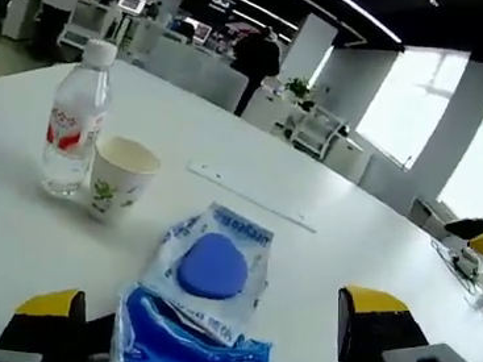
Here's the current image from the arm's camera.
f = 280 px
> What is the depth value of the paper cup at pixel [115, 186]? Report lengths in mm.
262
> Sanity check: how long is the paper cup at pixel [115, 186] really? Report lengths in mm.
87
